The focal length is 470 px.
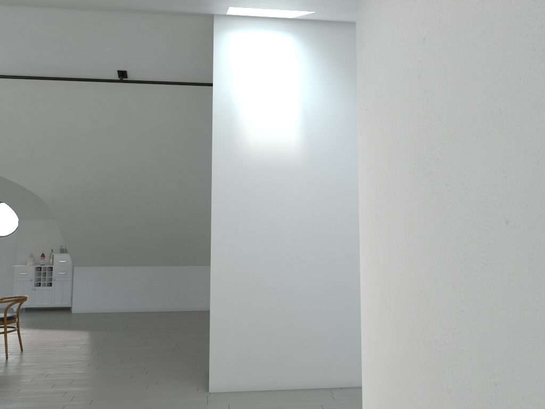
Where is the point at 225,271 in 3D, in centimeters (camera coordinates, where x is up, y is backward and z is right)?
(-81, -472, -47)

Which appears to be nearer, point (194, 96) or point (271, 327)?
point (271, 327)

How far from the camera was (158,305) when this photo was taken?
9.51m

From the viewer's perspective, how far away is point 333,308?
481cm

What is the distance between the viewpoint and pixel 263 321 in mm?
4717

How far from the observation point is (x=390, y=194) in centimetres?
168

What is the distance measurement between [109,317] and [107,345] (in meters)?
2.39

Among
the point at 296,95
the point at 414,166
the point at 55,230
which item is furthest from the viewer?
the point at 55,230

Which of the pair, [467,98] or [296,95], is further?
[296,95]

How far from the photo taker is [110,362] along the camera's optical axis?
566cm

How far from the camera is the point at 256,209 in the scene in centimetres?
482

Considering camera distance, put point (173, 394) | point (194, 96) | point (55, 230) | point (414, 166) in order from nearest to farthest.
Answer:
1. point (414, 166)
2. point (173, 394)
3. point (194, 96)
4. point (55, 230)

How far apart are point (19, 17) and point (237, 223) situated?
11.8ft

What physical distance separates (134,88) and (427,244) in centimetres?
570

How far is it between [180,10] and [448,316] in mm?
4075

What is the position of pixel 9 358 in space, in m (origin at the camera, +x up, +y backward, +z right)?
(-2.09, -5.88, -3.27)

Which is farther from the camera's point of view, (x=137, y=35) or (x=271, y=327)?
(x=137, y=35)

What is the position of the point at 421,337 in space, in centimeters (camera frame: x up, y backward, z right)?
(-44, -141, 45)

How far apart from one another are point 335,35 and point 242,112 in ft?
4.32

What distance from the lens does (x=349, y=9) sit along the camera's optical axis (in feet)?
10.6

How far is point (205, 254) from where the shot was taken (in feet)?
30.8

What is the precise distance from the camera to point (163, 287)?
9550 mm

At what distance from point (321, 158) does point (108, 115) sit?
11.1ft
